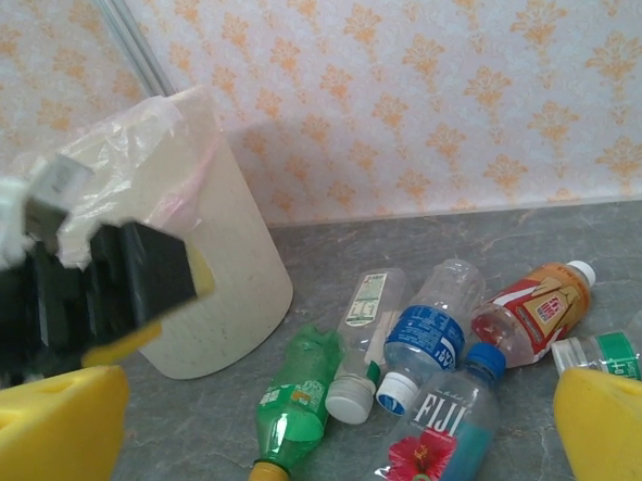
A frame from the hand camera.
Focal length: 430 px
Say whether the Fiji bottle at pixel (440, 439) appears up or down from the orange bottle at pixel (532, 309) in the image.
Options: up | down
down
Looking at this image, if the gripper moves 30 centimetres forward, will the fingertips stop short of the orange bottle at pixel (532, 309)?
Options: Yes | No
No
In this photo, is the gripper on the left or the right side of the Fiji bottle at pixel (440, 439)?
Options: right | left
left
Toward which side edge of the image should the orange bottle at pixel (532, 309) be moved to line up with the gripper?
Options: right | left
left
